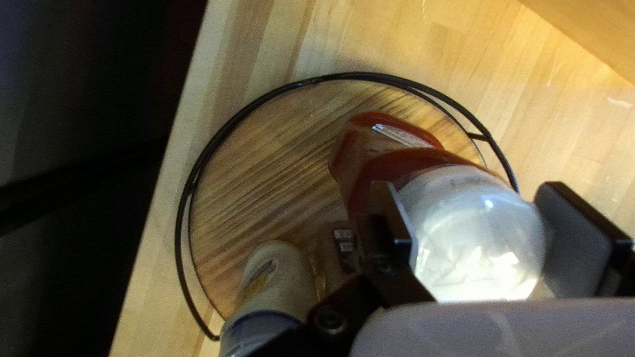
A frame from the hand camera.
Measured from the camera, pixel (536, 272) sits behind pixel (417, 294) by 0.050 metres.
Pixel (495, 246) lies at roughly 0.149 metres from the camera.
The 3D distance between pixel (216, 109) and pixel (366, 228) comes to 0.214 metres.
